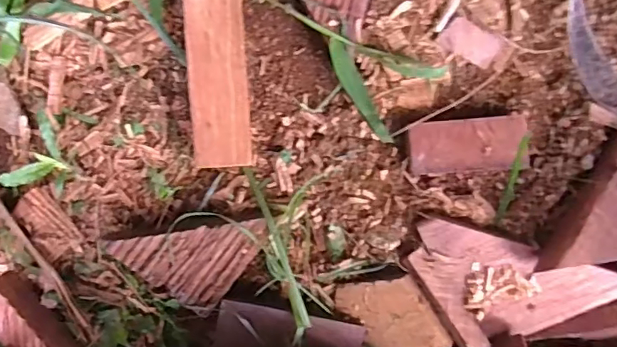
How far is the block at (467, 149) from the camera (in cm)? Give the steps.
Endpoints: (407, 144), (527, 133)
True size ≈ 7.0 cm
Size in pixels = √((527 − 407)² + (144 − 133)²) = 121 px
Focal length ≈ 510 px
Distance = focal length × true size ÷ size in pixels = 510 × 7.0 ÷ 121 = 29.5 cm
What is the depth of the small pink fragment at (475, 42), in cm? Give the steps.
Endpoints: (444, 29), (497, 58)
True size ≈ 3.6 cm
Size in pixels = √((497 − 444)² + (58 − 29)²) = 60 px
Distance = focal length × true size ÷ size in pixels = 510 × 3.6 ÷ 60 = 30.6 cm
